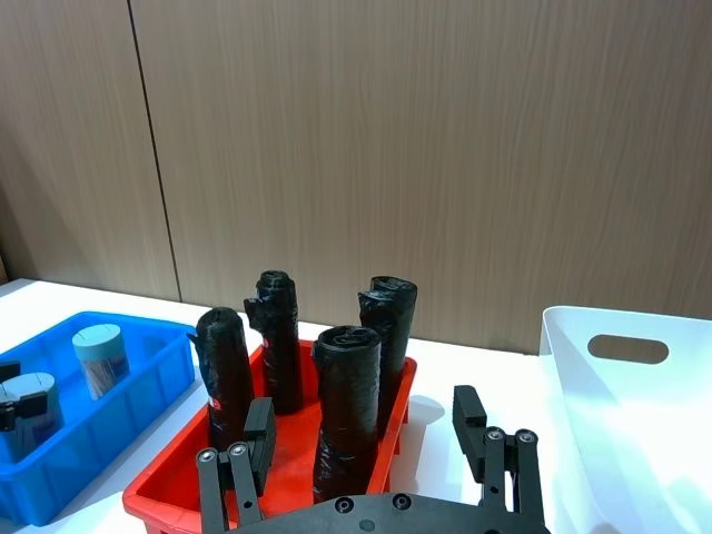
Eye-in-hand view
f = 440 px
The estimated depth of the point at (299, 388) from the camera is 0.492 metres.
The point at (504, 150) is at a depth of 0.526 metres.
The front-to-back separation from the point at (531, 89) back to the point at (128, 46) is 0.132 metres.
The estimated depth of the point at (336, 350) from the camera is 0.319 metres.
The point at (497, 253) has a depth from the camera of 0.572 metres.
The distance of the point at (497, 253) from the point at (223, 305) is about 0.451 metres.
